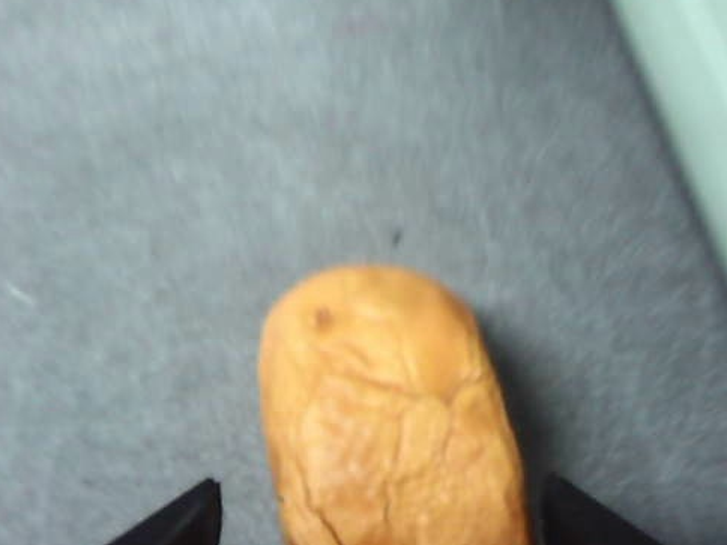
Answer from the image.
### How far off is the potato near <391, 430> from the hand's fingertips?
16 mm

